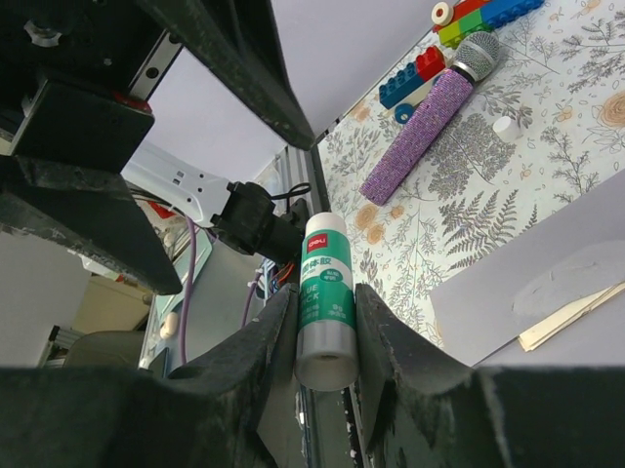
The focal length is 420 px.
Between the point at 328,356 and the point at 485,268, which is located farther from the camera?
the point at 485,268

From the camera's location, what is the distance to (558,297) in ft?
1.048

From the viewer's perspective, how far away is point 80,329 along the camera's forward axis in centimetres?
232.7

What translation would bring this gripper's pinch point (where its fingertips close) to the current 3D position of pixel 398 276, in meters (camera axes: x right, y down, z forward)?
(0.091, 0.027, 0.317)

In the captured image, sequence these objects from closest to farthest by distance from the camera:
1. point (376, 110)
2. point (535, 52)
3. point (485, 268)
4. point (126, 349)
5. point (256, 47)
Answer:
point (256, 47), point (485, 268), point (535, 52), point (376, 110), point (126, 349)

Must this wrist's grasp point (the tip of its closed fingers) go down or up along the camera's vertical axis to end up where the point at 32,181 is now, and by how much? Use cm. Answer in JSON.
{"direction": "up", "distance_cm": 4.2}

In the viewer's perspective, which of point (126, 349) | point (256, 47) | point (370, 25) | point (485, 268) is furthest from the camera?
point (126, 349)

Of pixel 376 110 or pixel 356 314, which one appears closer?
pixel 356 314

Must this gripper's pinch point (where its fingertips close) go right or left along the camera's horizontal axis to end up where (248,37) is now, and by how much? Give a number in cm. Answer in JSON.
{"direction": "left", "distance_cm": 3.1}

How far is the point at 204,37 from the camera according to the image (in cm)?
13.5

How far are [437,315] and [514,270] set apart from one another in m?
0.083

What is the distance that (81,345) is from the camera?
5.282 feet

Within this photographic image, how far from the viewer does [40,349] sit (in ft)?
7.036

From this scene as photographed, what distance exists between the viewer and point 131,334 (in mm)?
1667

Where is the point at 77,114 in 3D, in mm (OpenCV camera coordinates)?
(-102, -52, 187)

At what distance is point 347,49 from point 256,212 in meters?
0.384

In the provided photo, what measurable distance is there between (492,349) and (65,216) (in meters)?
0.318

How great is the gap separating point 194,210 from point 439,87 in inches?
13.16

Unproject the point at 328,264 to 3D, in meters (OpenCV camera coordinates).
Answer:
(0.006, 0.011, 0.149)

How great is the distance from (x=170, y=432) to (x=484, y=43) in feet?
1.764

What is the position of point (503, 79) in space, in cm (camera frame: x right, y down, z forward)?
(22.3, -18.0, 48.1)

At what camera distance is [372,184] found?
20.78 inches

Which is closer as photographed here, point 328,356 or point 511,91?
point 328,356

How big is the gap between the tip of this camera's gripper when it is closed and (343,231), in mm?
30

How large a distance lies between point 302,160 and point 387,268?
37.1 cm

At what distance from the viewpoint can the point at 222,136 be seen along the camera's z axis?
85.8 cm

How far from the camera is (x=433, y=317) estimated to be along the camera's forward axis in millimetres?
404
